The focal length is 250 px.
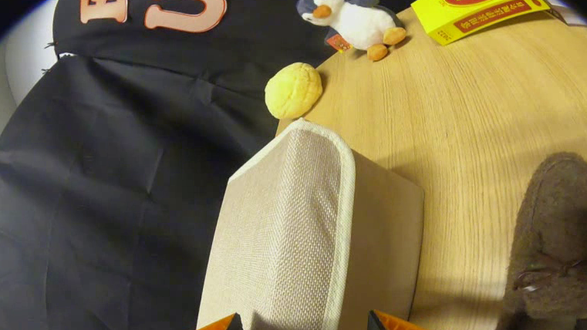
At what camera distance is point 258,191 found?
8.08 inches

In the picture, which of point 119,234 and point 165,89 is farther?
point 165,89

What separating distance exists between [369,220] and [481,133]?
180 mm

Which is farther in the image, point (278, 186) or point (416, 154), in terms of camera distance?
point (416, 154)

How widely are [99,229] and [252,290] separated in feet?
3.034

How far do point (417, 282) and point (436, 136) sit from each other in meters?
0.198

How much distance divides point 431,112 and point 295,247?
281 mm

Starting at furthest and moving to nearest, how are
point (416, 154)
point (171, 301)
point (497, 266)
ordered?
point (171, 301) > point (416, 154) > point (497, 266)

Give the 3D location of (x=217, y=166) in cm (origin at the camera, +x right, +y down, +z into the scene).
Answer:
(-30.4, -0.3, 98.6)

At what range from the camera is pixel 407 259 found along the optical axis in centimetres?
20.6

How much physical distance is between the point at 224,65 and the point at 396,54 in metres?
0.741

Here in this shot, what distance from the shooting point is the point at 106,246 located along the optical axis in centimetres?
71.0

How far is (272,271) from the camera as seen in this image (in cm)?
13.4

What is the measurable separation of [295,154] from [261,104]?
95.5 cm

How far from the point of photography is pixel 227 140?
3.404ft

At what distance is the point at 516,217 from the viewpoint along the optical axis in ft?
0.508

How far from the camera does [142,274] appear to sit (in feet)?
2.395

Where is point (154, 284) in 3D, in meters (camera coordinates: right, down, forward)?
(-0.527, 0.473, 0.735)

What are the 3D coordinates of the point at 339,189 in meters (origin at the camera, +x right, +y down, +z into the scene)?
(0.030, 0.018, 0.166)

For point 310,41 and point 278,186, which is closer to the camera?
point 278,186

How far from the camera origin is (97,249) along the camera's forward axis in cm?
69.1

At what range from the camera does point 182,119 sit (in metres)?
0.990

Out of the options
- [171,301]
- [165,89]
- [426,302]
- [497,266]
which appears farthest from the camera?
[165,89]
